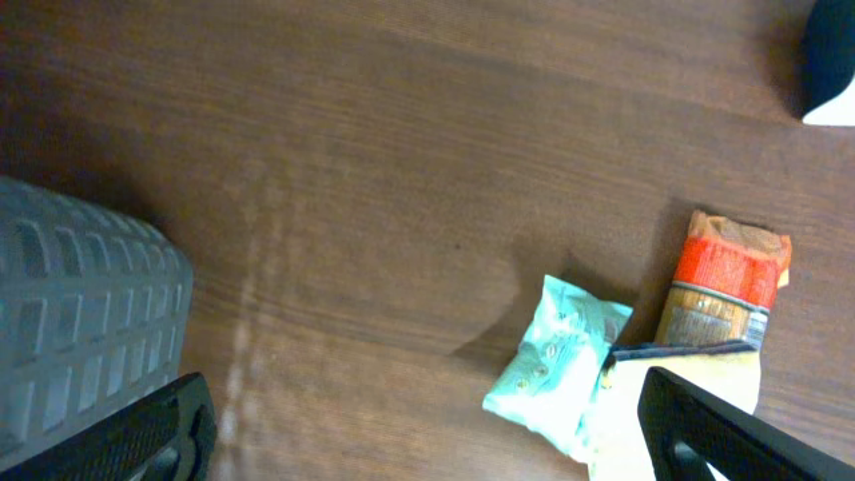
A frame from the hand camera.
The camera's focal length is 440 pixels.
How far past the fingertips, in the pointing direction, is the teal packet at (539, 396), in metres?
About 0.178 metres.
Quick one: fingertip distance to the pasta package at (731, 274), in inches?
About 14.1 inches.
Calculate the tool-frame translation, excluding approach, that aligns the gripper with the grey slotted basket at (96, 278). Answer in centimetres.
Left by 17.4 centimetres, down by 4.5 centimetres.
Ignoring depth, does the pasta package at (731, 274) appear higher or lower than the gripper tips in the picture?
Higher.
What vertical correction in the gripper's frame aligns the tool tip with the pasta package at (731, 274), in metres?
Down by 0.107 metres.
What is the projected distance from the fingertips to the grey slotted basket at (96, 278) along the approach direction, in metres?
About 0.123 metres.
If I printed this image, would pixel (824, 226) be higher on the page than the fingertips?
Yes.
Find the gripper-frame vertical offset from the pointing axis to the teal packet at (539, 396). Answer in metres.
Down by 0.183 metres.
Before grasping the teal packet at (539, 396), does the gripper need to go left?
No.
